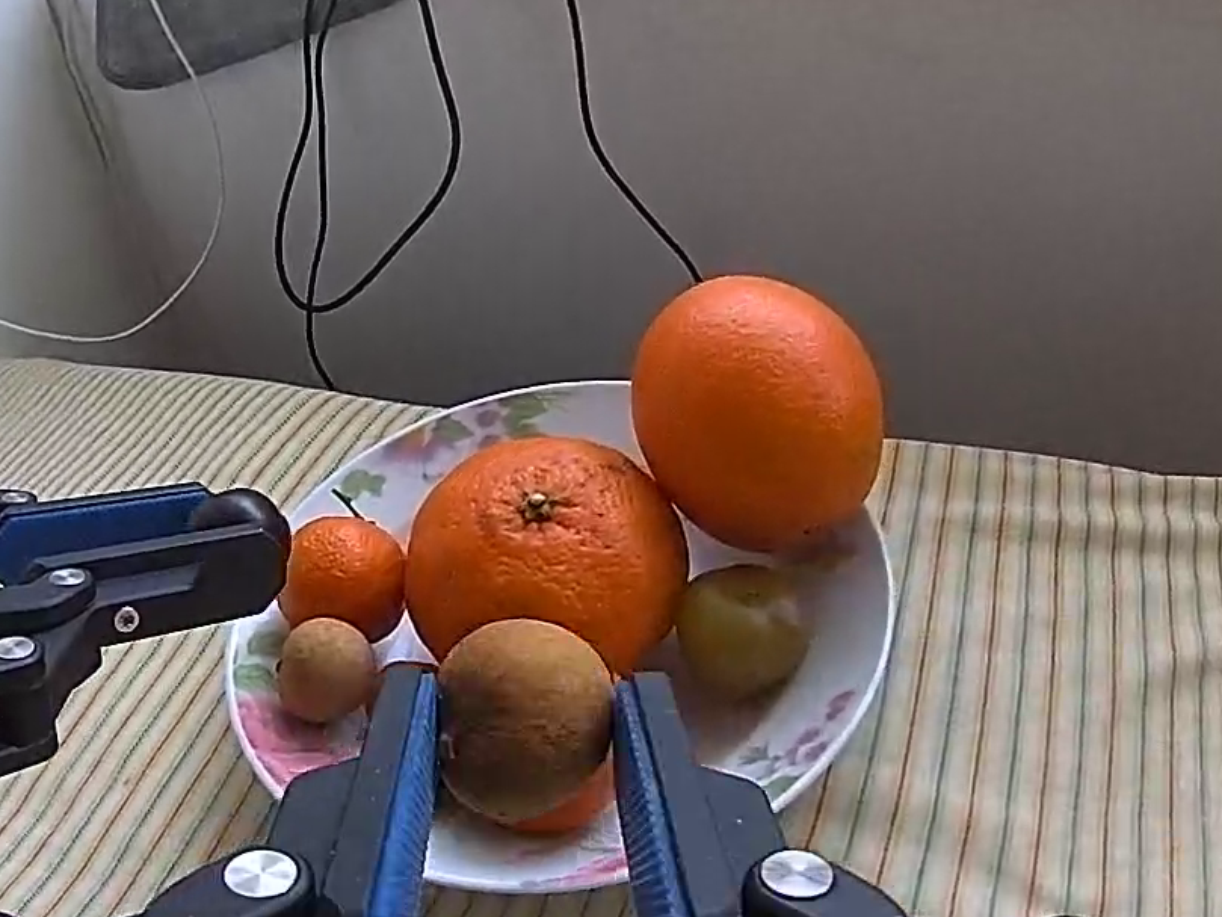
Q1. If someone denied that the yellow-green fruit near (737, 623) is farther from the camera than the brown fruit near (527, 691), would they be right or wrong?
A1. wrong

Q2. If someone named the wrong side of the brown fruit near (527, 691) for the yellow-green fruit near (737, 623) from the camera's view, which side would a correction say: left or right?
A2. right

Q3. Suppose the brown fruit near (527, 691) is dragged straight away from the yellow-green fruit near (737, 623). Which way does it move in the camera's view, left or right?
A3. left

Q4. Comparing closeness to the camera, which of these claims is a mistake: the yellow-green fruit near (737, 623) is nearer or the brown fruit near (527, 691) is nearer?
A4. the yellow-green fruit is nearer

